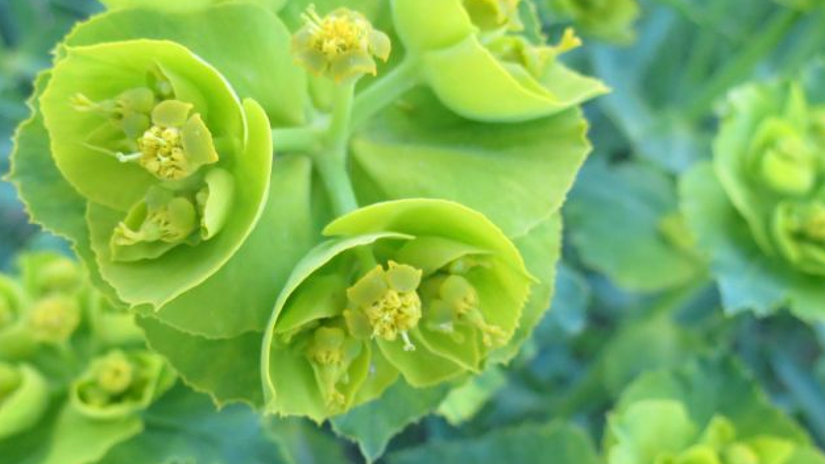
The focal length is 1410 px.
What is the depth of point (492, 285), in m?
0.10
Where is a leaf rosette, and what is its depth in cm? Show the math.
Location: (301, 168)
Opposite edges: (17, 144), (567, 187)
Apparent size = sqrt((567 - 17)^2 + (187 - 144)^2) = 552 px
True size: about 4.1 cm
Depth = focal length * true size / apparent size = 1410 * 4.1 / 552 = 10.5 cm
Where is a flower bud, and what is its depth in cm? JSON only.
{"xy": [339, 45], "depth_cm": 9.8}
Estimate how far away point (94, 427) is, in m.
0.12
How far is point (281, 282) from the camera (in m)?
0.10
